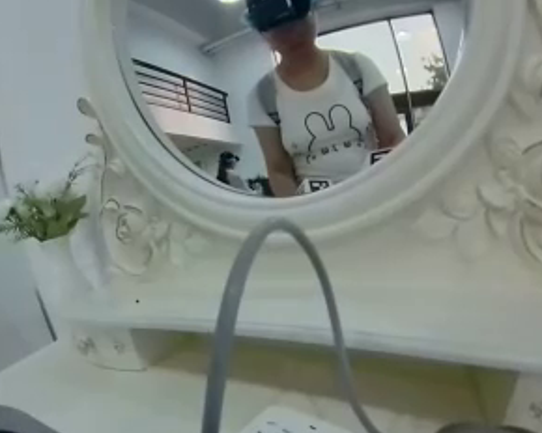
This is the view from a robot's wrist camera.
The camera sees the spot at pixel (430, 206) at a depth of 10.5 in.
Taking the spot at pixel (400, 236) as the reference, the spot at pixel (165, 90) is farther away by 157.2 in.
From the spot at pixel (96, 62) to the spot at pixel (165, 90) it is 175.7 in.
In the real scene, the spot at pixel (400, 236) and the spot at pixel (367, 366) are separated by 5.8 in, point to point.
